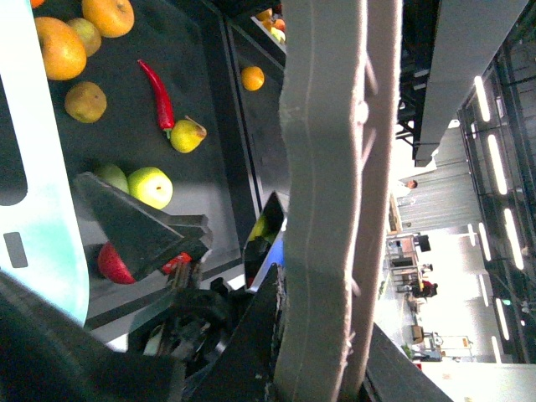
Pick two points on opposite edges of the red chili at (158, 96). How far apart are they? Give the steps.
Physical size: about 13.7 cm
Edges: (149, 66), (170, 130)
Apparent size = sqrt((170 - 149)^2 + (130 - 66)^2) = 67 px
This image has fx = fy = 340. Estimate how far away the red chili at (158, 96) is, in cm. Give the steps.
Depth = focal length * physical size / apparent size = 340 * 13.7 / 67 = 69.5 cm
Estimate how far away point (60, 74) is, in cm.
47.3
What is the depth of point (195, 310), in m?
0.176
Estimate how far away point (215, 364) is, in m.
0.062
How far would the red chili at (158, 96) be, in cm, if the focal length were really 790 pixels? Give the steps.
Depth = focal length * physical size / apparent size = 790 * 13.7 / 67 = 161.5 cm
